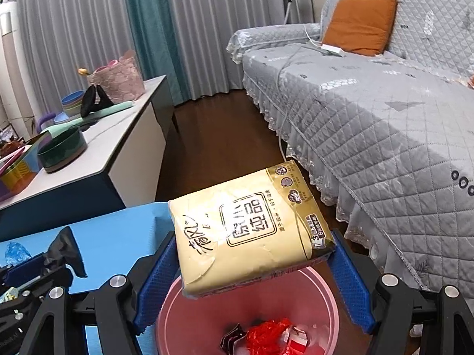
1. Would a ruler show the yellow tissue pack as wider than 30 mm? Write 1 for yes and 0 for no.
1
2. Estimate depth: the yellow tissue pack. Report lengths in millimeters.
103 mm
